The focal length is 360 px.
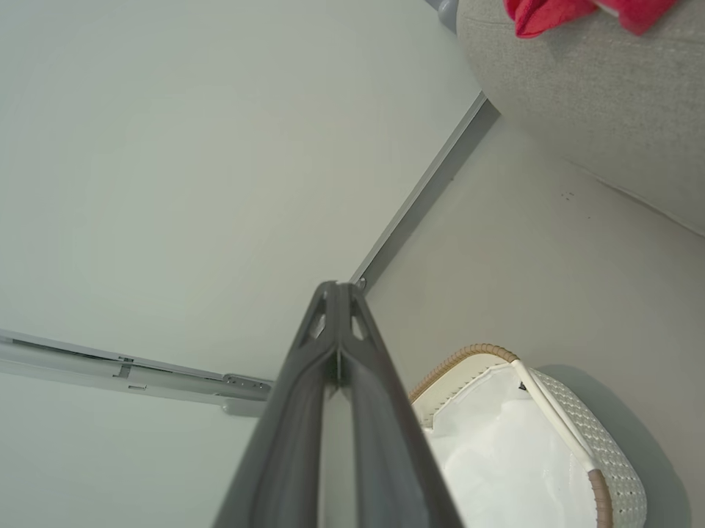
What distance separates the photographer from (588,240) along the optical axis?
511mm

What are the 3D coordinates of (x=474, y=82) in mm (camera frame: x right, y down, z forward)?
(220, -331, 664)

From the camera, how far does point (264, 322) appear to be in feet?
2.913

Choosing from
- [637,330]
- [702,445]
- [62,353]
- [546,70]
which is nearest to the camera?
[546,70]

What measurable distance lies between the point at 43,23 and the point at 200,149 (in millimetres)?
274

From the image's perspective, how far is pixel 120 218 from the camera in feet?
2.142

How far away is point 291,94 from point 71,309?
65.6cm

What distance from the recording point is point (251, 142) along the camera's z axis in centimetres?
63.5

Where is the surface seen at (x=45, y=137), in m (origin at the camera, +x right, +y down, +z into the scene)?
(-0.505, -0.210, 0.541)

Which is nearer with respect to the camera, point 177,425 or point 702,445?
point 702,445

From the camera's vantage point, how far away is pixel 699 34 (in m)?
0.164

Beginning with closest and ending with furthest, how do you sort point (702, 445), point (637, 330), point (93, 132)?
point (702, 445), point (637, 330), point (93, 132)

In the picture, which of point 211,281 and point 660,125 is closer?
point 660,125

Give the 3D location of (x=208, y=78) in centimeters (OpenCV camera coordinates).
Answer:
(-23.3, -30.2, 56.0)

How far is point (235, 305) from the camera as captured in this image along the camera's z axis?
83.7 cm

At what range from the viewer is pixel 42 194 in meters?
0.588

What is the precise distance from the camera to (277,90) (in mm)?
595

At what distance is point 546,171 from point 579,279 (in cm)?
19.6

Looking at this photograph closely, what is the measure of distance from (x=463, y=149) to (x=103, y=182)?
2.328ft

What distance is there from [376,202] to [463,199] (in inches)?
6.87

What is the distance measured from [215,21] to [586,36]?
1.685 feet

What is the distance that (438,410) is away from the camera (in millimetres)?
498
